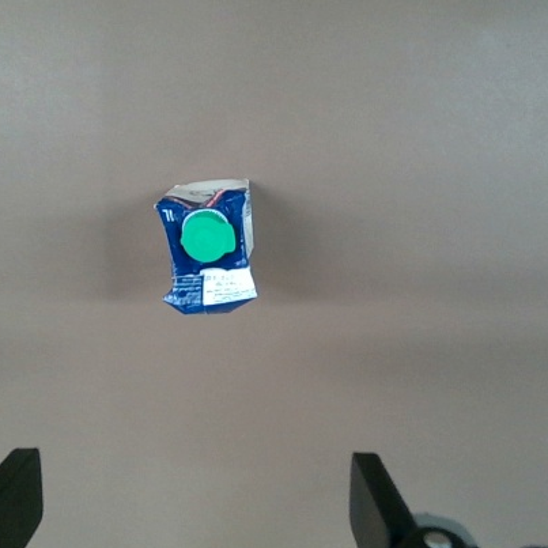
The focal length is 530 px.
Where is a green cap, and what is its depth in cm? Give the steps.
Pixel: (207, 230)
Edges: (195, 211), (218, 258)
Apparent size = √((218 - 195)² + (258 - 211)²) = 52 px
Physical size ≈ 3.3 cm
Depth = focal length × physical size / apparent size = 530 × 3.3 / 52 = 33.6 cm
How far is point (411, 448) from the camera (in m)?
0.588
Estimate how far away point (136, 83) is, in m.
0.502
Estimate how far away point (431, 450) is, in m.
0.589
